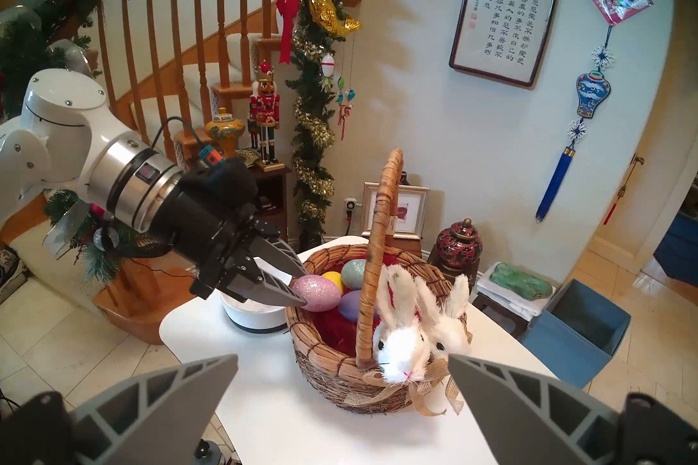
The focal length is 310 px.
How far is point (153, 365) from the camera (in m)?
1.296
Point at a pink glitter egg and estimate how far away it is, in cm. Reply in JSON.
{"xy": [318, 293], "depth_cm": 34.1}
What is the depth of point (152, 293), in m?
1.270
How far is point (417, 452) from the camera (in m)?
0.361
